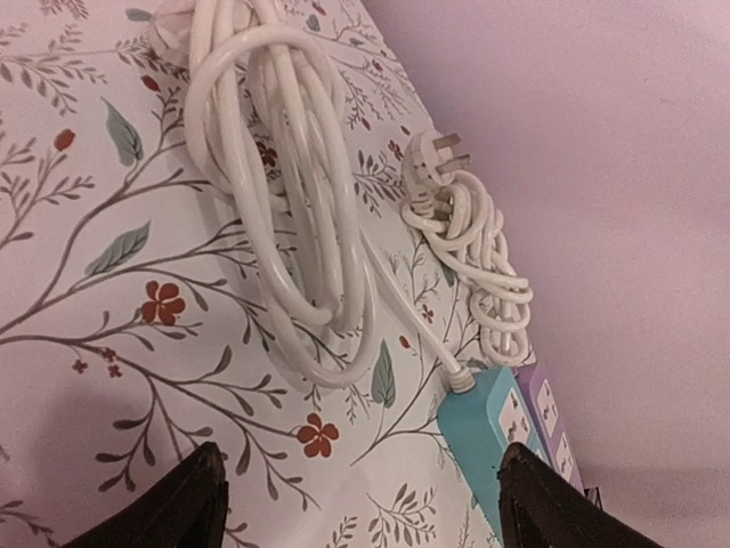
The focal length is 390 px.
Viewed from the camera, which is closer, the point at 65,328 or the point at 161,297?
the point at 65,328

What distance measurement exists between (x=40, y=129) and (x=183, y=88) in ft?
0.230

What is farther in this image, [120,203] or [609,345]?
[609,345]

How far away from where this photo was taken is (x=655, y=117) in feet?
0.951

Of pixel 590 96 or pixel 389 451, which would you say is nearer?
pixel 389 451

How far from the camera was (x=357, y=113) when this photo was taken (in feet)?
0.839

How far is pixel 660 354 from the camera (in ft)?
1.069

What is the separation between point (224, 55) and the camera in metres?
0.106

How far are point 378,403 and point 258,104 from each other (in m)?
0.150

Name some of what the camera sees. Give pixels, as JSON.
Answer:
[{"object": "glossy white coiled cord", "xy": [260, 194]}]

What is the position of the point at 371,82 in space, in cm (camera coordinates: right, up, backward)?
(0.8, 15.1, -29.4)

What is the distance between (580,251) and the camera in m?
0.362

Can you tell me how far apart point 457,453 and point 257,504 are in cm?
12.3

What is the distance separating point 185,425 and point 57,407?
40 millimetres

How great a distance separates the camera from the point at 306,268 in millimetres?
166

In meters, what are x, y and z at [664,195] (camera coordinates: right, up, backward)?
(0.301, 0.072, -0.301)

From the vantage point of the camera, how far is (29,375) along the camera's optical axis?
0.075 metres

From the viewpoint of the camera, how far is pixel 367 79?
0.961 feet
